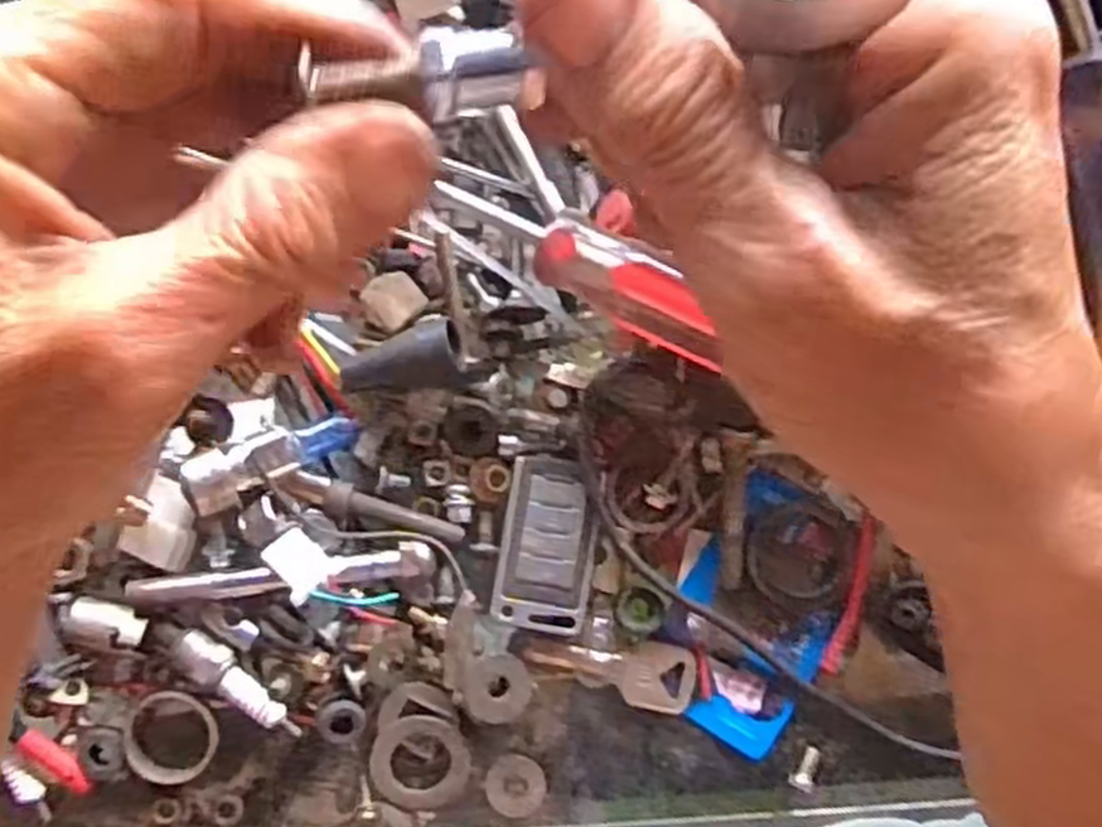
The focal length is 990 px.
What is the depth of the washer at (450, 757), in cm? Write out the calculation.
Edges: (367, 762), (471, 762)
True span ≈ 3.5 cm
Apparent span = 471 - 367 = 104 px
Depth = focal length · true span / apparent span = 990 · 3.5 / 104 = 33.3 cm
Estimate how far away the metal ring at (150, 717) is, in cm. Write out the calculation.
Edges: (121, 738), (221, 738)
True span ≈ 3.4 cm
Apparent span = 221 - 121 = 100 px
Depth = focal length · true span / apparent span = 990 · 3.4 / 100 = 33.7 cm
